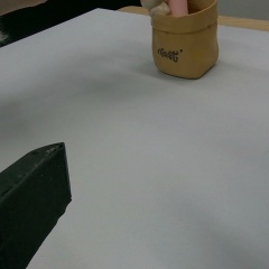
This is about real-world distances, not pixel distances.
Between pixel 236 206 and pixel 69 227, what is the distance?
0.12 m

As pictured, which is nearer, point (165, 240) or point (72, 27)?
point (165, 240)

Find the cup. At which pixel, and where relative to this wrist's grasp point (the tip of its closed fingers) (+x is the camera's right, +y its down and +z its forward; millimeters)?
(185, 47), offset (35, -105, 159)

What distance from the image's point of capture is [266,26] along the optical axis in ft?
1.33

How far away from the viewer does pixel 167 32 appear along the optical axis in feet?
0.89

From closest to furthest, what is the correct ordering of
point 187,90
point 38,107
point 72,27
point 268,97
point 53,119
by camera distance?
point 268,97
point 187,90
point 53,119
point 38,107
point 72,27

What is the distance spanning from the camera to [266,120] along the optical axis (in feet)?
0.69

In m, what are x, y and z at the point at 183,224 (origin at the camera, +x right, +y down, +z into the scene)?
(0.033, 0.060, 0.160)

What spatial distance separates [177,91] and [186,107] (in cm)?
3.5

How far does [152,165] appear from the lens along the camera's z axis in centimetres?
20.7

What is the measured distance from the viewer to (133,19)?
20.89 inches

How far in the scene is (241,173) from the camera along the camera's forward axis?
17.7 cm

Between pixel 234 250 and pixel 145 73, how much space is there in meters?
0.25

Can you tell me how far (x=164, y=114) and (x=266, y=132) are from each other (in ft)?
0.33

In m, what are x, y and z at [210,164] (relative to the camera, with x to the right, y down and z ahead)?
(0.061, 0.024, 0.191)

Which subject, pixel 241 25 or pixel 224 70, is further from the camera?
pixel 241 25

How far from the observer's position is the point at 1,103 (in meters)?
0.36

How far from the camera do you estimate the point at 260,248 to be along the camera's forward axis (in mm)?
135
